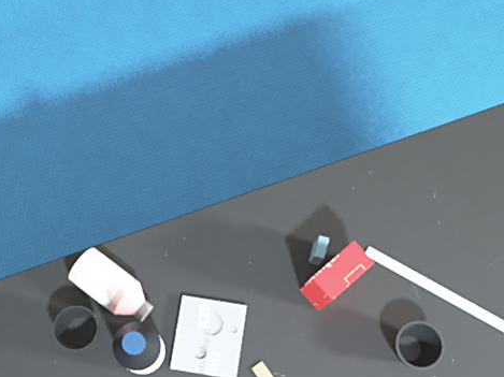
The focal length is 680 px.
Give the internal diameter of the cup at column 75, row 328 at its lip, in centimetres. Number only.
6.4
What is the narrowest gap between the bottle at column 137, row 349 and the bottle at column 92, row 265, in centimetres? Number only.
1.0
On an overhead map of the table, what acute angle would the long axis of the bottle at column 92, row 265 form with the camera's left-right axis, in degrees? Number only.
36
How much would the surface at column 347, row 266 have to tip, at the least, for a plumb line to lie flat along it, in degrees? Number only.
90
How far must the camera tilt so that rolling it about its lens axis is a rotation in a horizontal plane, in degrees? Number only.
18
